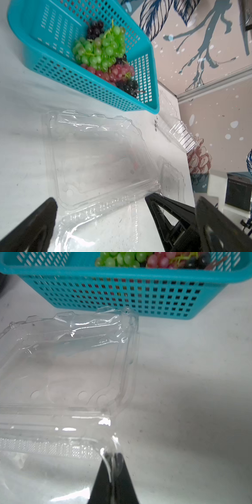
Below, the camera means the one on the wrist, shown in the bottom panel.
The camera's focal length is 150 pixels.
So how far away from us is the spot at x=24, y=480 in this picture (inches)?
The camera is 7.7 in from the spot at x=24, y=480.
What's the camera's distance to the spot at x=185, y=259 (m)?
Depth: 0.267 m.
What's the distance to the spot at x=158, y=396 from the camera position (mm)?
Looks like 231 mm.
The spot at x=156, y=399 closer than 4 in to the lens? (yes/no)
No
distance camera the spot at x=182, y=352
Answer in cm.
25.2 cm from the camera.
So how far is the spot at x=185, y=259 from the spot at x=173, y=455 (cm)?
I'd say 29.8 cm.
